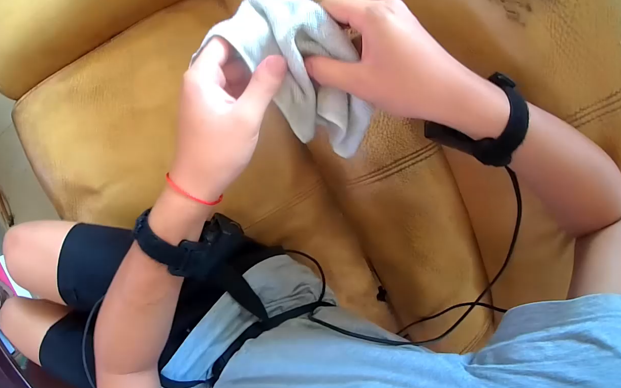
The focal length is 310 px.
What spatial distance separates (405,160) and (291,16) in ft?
0.983

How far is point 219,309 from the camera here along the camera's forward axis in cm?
39.6

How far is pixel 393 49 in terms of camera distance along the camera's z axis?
180 mm

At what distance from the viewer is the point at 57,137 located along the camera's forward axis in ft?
1.461

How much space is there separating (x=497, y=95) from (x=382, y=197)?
0.311 meters

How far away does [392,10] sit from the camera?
7.08 inches

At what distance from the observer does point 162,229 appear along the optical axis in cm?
22.3

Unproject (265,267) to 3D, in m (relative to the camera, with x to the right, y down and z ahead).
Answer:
(-0.065, 0.110, 0.453)

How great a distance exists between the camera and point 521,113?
0.185m

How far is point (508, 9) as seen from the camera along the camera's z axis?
20.7 cm

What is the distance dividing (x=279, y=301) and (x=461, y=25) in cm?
42.3

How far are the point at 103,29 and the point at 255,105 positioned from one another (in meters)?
0.508

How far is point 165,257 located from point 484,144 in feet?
0.879

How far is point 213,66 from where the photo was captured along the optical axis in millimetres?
203

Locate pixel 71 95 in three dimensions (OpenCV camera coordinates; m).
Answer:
(-0.454, -0.179, 0.444)

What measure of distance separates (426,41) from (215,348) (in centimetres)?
43.5

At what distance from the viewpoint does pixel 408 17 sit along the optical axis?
18.7 cm

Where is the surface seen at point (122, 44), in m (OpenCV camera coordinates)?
(-0.363, -0.289, 0.474)
